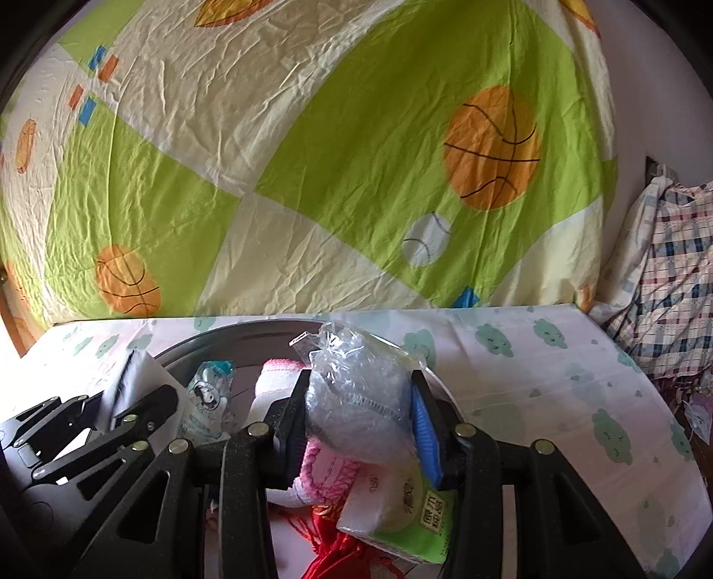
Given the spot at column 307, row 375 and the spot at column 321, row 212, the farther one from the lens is the spot at column 321, row 212.
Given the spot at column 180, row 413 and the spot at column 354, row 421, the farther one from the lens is the spot at column 180, row 413.
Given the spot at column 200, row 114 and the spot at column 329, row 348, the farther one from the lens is the spot at column 200, row 114.
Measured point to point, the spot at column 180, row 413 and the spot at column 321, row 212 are 259 mm apart.
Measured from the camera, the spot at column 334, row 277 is 356 mm away.
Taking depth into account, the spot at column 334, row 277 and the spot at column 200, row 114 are 271 mm apart.
